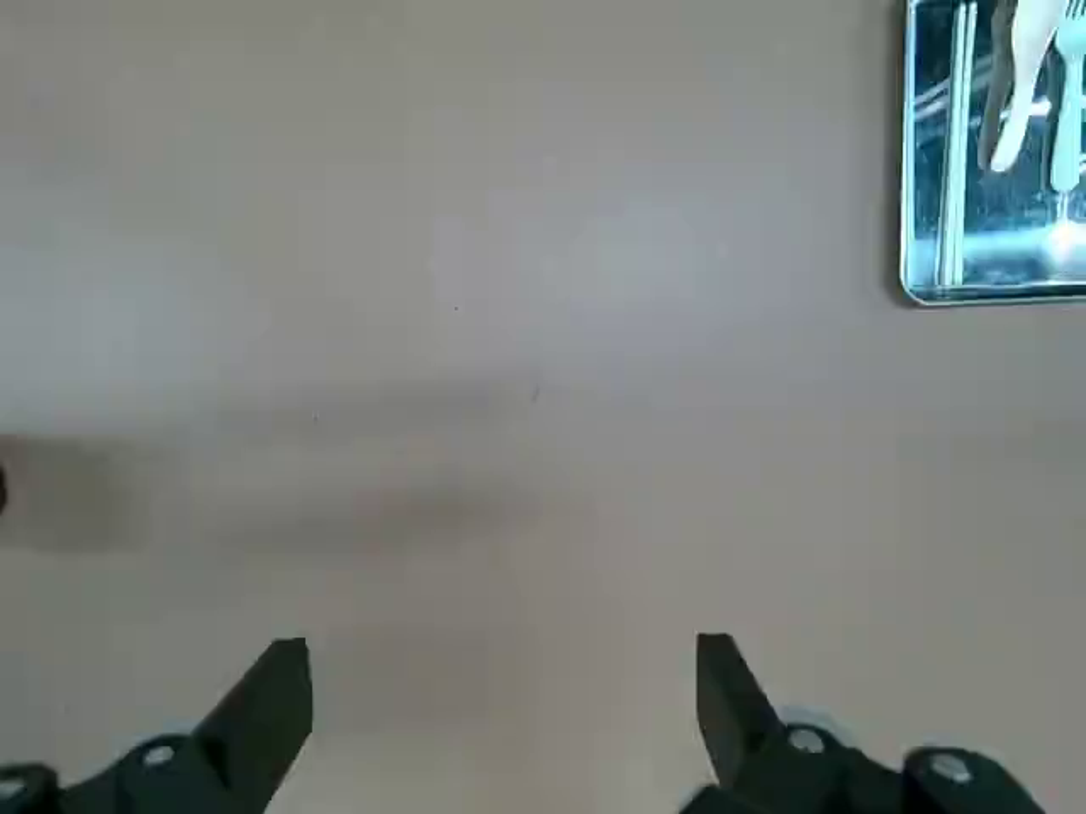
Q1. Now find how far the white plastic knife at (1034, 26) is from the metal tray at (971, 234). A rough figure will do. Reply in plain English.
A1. Somewhere around 17 cm.

